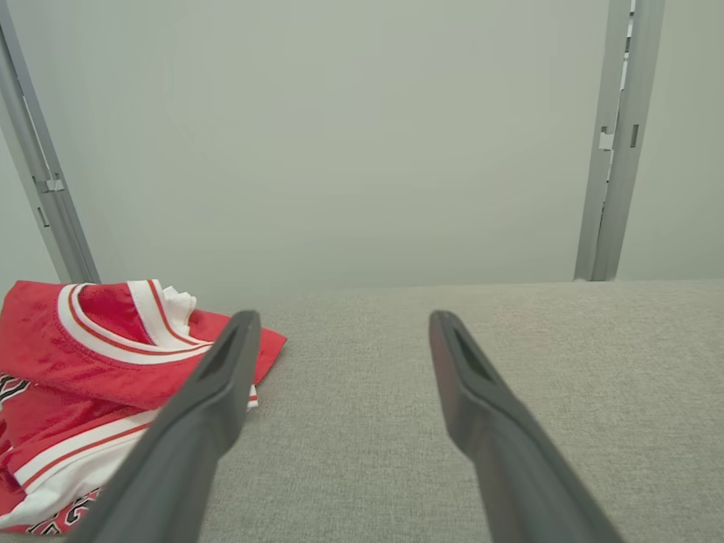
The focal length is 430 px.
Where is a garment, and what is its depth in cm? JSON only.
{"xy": [99, 350], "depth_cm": 29.8}
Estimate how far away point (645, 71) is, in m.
0.610
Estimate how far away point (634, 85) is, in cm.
62.0
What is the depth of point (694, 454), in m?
0.245
